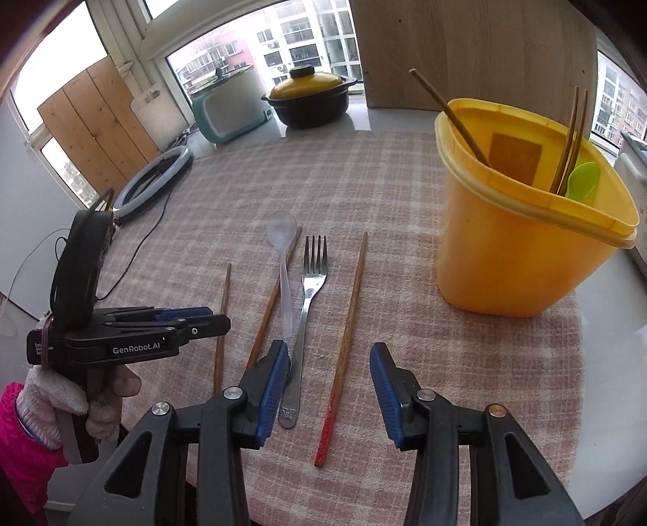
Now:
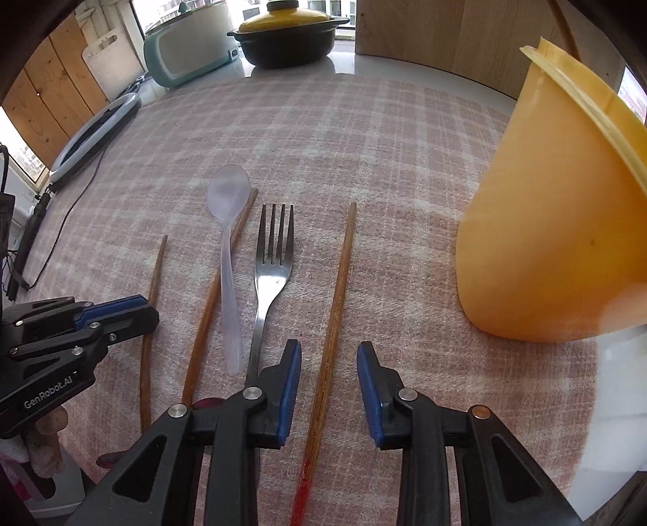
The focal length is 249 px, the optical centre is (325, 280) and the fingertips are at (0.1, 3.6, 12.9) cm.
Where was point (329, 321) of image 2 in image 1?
[350, 305]
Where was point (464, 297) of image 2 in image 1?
[440, 285]
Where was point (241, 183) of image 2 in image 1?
[290, 224]
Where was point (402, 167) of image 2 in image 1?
[401, 204]
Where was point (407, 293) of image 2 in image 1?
[402, 286]
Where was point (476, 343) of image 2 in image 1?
[454, 317]
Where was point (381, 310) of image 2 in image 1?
[384, 297]
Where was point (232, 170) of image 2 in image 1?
[283, 215]
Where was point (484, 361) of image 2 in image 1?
[461, 329]
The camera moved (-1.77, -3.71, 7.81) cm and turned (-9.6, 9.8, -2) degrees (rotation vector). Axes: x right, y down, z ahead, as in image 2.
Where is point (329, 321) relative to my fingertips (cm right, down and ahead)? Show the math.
In image 1: (350, 305)
Lens distortion: small
Corrected for the turn = (350, 305) rotated by (9.6, -9.8, 2) degrees = (307, 263)
Parallax in y = 263 - 321 = -58 px
Pixels from centre = 263 - 280 = -17 px
Depth = (focal length · move down - pixels from centre · move ahead) / parallax = (249 · (-3.71) - (-17) · 7.81) / (-58) = (-923.79 - (-132.77)) / (-58) = -791.02 / (-58) = 13.6 cm
Right of the camera = (x - centre x) · depth / focal length = (329 - 325) · 13.6 / 249 = 0.2 cm
Down from the camera = (y - centre y) · depth / focal length = (321 - 280) · 13.6 / 249 = 2.2 cm
Offset = (right, down, depth) - fingertips = (0.2, 2.2, 13.6) - (0.1, 3.6, 12.9) = (0.1, -1.4, 0.7) cm
Between the fingers? maybe
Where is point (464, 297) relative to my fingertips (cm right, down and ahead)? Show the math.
In image 1: (440, 285)
Lens distortion: noticeable, but triangulation still works here
Corrected for the turn = (440, 285) rotated by (9.6, -9.8, 2) degrees = (393, 247)
Parallax in x = 393 - 464 = -71 px
Pixels from centre = 393 - 325 = 68 px
Depth = (focal length · move right - pixels from centre · move ahead) / parallax = (249 · (-1.77) - 68 · 7.81) / (-71) = (-440.73 - 531.08) / (-71) = -971.81 / (-71) = 13.7 cm
Right of the camera ≈ 8.6 cm
Down from the camera ≈ 1.1 cm
Offset = (right, down, depth) - fingertips = (8.6, 1.1, 13.7) - (0.1, 3.6, 12.9) = (8.5, -2.5, 0.8) cm
Between the fingers? no
